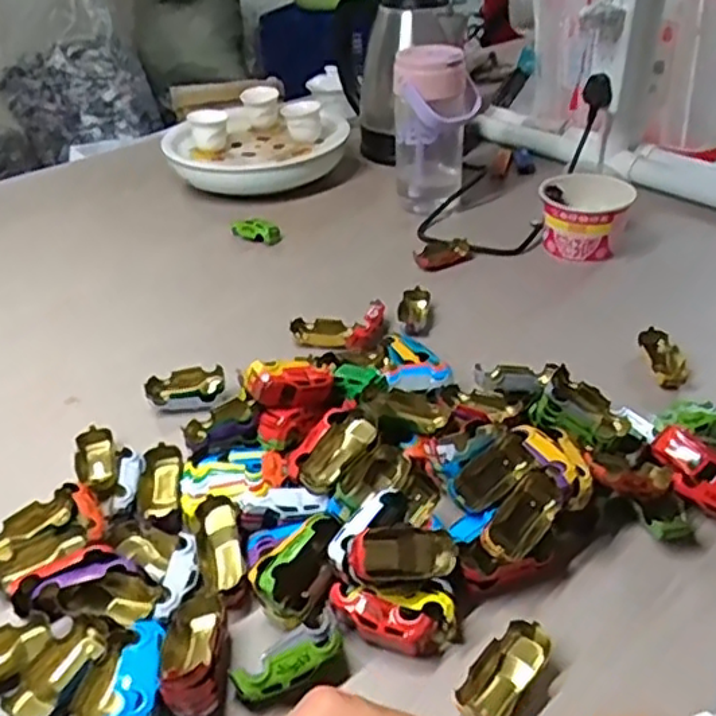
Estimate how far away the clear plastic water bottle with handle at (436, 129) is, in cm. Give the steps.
Edges: (424, 45), (429, 213)
Real span ≈ 19.5 cm
Apparent span = √((429 − 424)² + (213 − 45)²) = 168 px
Focal length ≈ 750 px
Depth = focal length × real span / apparent span = 750 × 19.5 / 168 = 87.1 cm
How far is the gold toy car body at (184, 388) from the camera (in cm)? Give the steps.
Edges: (144, 391), (225, 386)
Real span ≈ 6.8 cm
Apparent span = √((225 − 144)² + (391 − 386)²) = 81 px
Depth = focal length × real span / apparent span = 750 × 6.8 / 81 = 63.0 cm
